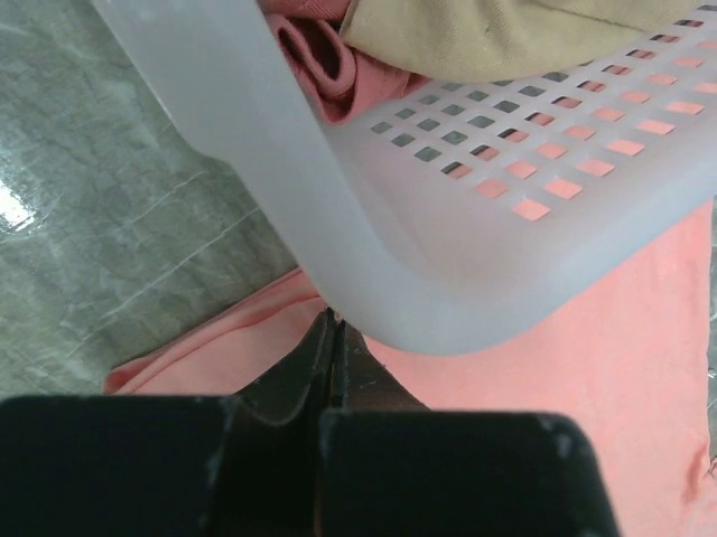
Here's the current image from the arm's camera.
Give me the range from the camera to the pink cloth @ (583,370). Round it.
I'd say 11 in.
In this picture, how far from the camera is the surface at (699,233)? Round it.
Looks like 11 in.
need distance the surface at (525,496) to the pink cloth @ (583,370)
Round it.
12 in or so.
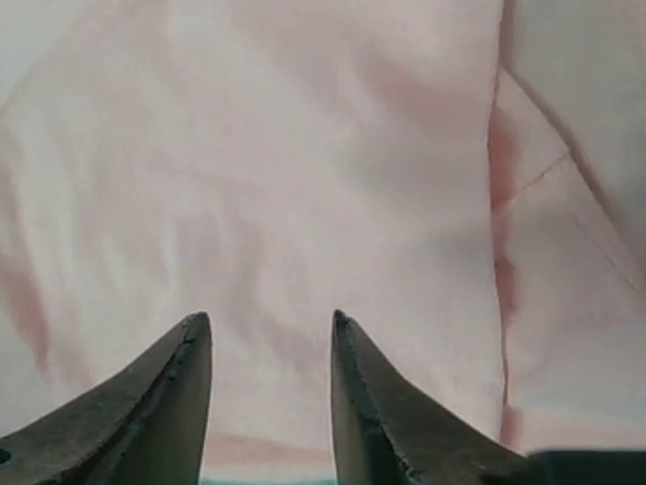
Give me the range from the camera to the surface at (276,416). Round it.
I'd say 10 in.
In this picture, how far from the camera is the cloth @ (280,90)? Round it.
Looks like 8 in.
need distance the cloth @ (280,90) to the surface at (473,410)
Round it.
4 in or so.
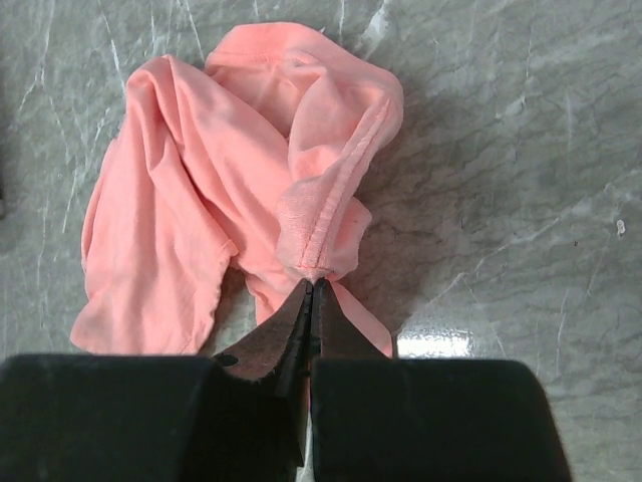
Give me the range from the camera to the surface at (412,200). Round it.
I'd say 10 in.
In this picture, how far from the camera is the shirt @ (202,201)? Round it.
Looks like 11 in.
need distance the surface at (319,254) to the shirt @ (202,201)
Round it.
7 in or so.
